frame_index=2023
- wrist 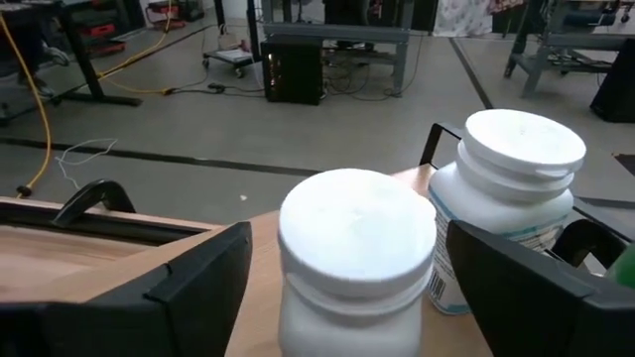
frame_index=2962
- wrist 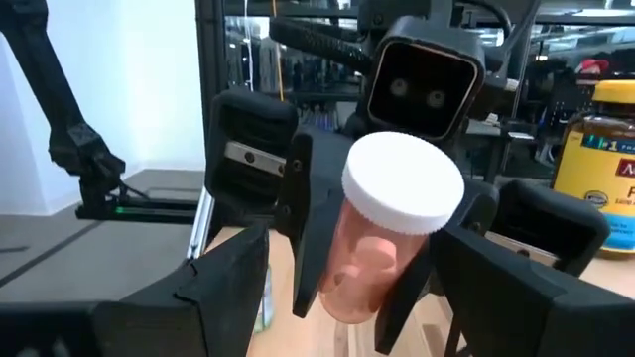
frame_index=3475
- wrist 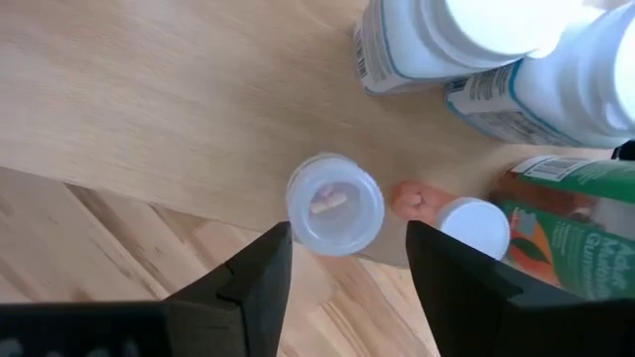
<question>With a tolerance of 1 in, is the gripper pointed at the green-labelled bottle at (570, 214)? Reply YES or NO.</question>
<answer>NO</answer>
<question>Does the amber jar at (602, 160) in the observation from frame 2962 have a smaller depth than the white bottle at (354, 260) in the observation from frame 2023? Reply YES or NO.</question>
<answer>NO</answer>
